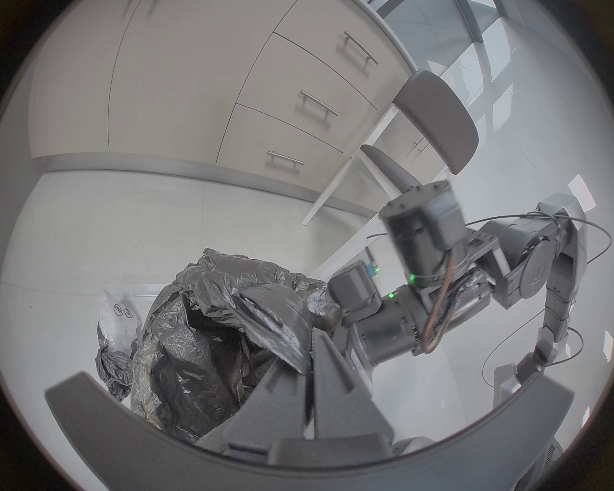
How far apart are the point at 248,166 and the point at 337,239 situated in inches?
21.39

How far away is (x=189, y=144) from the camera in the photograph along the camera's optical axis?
1.317 ft

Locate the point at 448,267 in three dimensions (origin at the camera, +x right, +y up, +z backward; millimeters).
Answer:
(92, -14, -87)

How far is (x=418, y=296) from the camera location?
0.11 metres

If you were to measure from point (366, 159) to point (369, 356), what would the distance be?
1.514 feet

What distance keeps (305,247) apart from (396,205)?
576 millimetres

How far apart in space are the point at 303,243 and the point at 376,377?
60.6cm

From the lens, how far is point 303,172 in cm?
65.7

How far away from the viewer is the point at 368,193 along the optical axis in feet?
3.08

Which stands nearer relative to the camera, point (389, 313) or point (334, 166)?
point (389, 313)

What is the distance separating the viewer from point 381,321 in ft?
0.38

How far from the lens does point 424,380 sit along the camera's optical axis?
0.59 meters

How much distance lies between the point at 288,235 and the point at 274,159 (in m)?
0.30

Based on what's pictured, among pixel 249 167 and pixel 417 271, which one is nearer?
pixel 417 271

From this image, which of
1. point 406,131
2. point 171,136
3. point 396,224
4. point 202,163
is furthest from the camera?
point 406,131

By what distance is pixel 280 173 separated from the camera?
24.57 inches

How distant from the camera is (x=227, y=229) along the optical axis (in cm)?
51.1

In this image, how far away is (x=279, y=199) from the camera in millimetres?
764

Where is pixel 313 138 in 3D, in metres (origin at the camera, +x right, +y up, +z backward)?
(0.020, 0.384, -0.533)

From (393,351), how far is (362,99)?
0.69 metres

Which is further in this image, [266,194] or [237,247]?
[266,194]

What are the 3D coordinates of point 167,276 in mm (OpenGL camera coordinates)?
(-345, -76, -327)

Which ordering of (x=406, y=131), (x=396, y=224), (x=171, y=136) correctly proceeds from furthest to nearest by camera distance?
(x=406, y=131) → (x=171, y=136) → (x=396, y=224)
